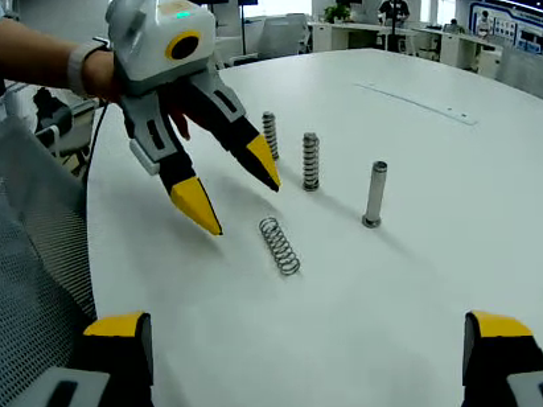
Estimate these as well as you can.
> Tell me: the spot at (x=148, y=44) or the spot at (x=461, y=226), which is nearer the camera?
The spot at (x=148, y=44).
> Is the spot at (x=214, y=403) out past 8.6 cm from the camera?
Yes.
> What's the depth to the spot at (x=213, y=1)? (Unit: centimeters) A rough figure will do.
362 cm.
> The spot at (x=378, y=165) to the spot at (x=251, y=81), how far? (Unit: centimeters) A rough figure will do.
55 cm.
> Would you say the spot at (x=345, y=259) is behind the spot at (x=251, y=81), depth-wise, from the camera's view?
No.
